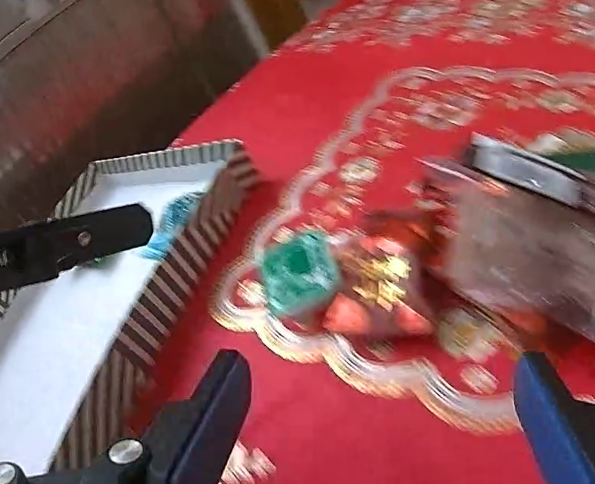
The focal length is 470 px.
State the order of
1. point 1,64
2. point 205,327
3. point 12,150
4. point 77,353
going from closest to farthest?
point 205,327, point 77,353, point 1,64, point 12,150

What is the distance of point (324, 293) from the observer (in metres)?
0.245

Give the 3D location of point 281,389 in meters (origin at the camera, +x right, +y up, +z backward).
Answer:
(-0.010, -0.076, -0.237)

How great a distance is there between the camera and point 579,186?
0.461ft

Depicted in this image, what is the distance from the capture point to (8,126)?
21.43 inches

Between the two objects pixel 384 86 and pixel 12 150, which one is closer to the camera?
pixel 384 86

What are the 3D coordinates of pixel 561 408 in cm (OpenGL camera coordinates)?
(5.2, -3.4, -8.0)

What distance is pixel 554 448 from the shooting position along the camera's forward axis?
0.077 metres

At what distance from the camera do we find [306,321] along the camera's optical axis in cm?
25.4

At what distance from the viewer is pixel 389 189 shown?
0.997ft

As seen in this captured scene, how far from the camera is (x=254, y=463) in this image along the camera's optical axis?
214 mm

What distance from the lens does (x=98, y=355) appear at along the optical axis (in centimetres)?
32.0

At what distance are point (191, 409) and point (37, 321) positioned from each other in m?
0.372

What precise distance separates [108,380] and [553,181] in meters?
0.255

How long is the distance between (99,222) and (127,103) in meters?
0.574

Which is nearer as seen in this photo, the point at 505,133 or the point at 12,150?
the point at 505,133

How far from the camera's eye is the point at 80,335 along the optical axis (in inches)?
13.60

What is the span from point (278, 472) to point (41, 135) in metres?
0.577

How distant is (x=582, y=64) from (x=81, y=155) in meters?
0.637

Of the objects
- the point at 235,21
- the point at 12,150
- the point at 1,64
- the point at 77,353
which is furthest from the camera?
the point at 235,21

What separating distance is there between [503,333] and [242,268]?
0.175m

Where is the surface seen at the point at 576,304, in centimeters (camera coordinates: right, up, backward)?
(10.6, -2.5, -15.8)

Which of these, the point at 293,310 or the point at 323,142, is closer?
the point at 293,310
